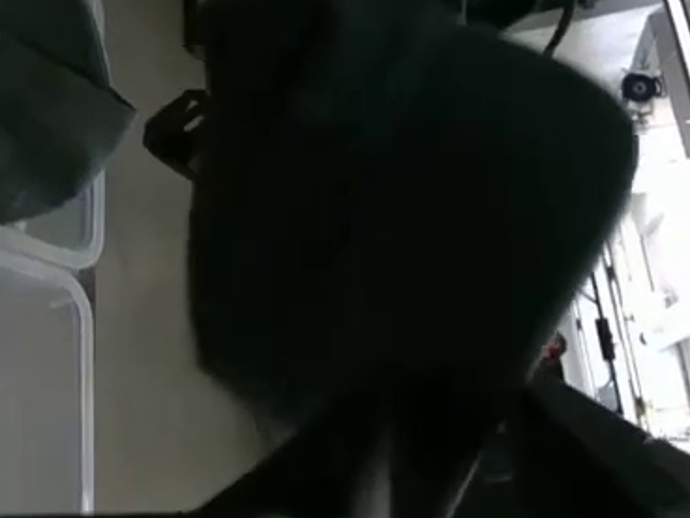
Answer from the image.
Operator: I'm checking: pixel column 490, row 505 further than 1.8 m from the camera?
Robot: Yes
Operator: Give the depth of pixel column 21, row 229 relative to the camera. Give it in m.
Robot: 0.433 m
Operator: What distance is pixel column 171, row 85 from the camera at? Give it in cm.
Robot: 290.2 cm
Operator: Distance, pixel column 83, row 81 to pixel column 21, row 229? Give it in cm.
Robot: 10.9 cm
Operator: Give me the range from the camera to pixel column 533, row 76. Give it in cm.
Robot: 10.5 cm
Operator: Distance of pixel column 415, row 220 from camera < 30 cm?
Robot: Yes
